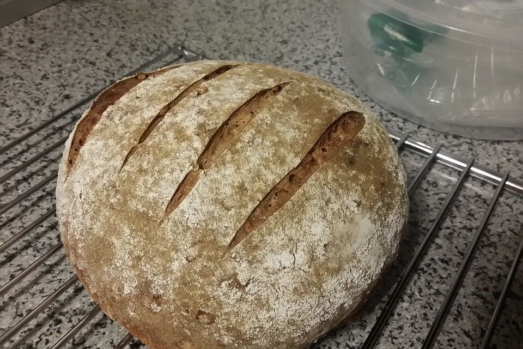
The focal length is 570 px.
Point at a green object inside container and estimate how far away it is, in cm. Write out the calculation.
Position in the image: (396, 35)
Opposite edges: (366, 23), (423, 46)
Span in the image = √((423 - 366)² + (46 - 23)²) = 61 px
Real span ≈ 5.0 cm
Distance = focal length · real span / span in the image = 570 · 5.0 / 61 = 46.7 cm
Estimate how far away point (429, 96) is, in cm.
48.5
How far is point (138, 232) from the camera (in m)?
0.33
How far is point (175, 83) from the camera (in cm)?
37.0
